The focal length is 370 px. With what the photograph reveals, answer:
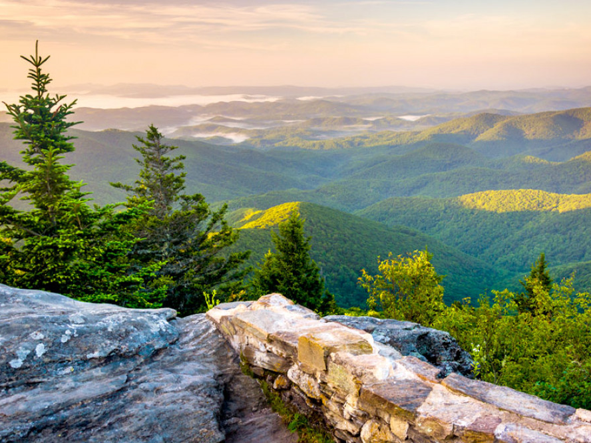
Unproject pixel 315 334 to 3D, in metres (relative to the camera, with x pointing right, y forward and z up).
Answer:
(0.61, 11.20, -3.41)

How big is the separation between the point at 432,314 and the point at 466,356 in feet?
56.8

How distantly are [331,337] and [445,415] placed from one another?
3.72 m

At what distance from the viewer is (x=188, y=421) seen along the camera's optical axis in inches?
394

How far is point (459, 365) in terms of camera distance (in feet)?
49.8

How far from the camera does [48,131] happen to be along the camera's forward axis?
2977 cm

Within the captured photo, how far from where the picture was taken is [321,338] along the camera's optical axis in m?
10.8

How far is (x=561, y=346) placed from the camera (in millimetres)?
19708

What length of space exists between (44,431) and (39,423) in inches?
8.7

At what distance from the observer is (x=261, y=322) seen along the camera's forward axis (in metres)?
12.9

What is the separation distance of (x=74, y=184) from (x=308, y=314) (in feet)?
55.5

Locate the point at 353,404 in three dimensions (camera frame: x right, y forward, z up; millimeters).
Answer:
(1429, 9274, -4544)

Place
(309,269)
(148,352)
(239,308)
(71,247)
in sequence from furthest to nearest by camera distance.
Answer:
1. (309,269)
2. (71,247)
3. (239,308)
4. (148,352)

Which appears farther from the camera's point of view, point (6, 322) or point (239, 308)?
point (239, 308)

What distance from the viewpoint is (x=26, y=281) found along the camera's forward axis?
18541 mm

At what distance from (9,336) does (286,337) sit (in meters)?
7.82

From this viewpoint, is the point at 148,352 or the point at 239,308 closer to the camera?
the point at 148,352

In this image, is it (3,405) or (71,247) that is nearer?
(3,405)

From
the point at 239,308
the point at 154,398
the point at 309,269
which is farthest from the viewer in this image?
the point at 309,269

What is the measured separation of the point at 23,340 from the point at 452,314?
23.9 meters

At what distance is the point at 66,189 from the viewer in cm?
2172

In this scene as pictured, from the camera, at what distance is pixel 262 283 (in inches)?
1387

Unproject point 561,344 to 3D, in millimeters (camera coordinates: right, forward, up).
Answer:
(14366, 20258, -6684)
